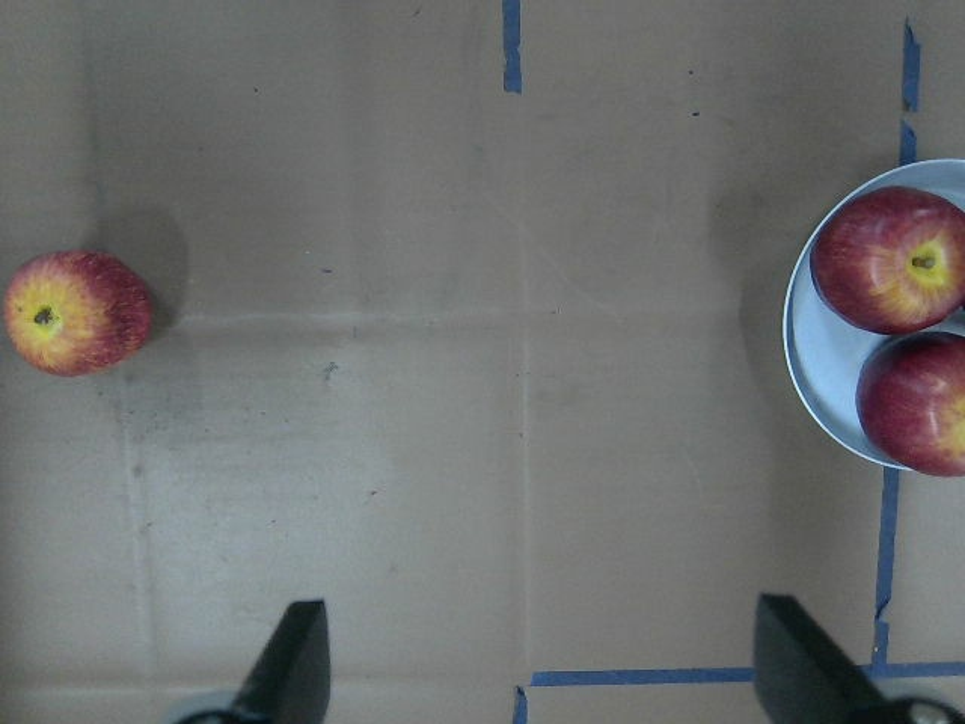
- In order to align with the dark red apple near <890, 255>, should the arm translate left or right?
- Right, I think.
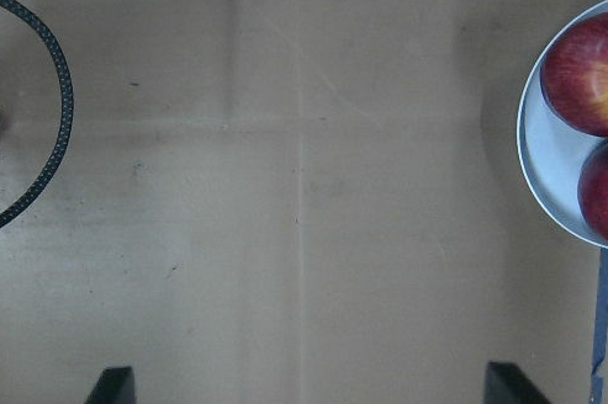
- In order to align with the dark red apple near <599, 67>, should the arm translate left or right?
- Right, I think.
